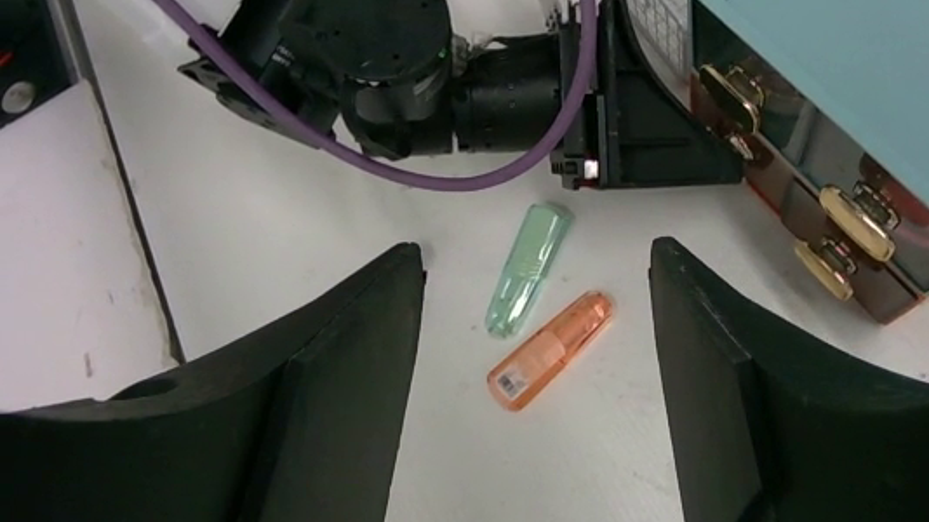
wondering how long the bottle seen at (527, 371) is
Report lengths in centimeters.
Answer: Approximately 8.4 centimeters
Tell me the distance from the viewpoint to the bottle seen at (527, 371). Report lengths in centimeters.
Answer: Approximately 39.0 centimeters
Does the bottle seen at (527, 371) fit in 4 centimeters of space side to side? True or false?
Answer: True
